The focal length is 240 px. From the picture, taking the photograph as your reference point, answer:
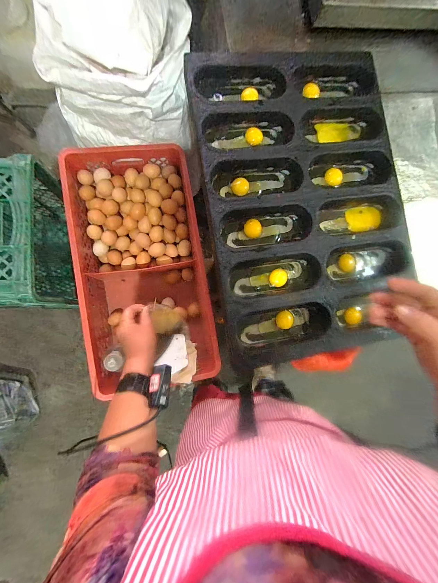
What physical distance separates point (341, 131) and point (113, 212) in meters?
0.62

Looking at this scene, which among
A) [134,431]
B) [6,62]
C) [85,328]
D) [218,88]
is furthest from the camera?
[6,62]

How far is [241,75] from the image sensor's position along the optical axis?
1.553ft

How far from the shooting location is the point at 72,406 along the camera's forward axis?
1.11 metres

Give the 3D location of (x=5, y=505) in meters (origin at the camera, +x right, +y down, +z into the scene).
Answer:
(-0.908, 0.909, 1.002)

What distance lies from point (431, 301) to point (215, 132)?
46.5 cm

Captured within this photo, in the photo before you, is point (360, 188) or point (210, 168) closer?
point (210, 168)

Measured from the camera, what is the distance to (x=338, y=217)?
498 millimetres

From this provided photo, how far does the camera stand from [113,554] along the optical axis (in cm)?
19.1

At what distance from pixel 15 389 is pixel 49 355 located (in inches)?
6.68

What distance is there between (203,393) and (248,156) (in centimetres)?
65.4

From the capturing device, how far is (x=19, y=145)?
1.14m

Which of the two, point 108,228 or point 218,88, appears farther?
point 108,228

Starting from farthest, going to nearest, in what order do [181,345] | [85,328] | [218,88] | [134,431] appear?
[181,345]
[85,328]
[218,88]
[134,431]

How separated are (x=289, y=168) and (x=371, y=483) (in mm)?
523

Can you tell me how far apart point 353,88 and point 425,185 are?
0.903 feet

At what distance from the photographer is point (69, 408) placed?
110.4cm

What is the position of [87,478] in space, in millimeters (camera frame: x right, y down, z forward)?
(-171, 243, 306)

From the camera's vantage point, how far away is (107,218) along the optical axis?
677 mm

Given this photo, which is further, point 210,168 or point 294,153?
point 294,153

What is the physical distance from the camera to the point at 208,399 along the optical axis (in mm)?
691

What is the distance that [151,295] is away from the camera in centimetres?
80.1

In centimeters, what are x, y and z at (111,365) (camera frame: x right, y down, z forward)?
(-25.2, 17.2, 55.1)
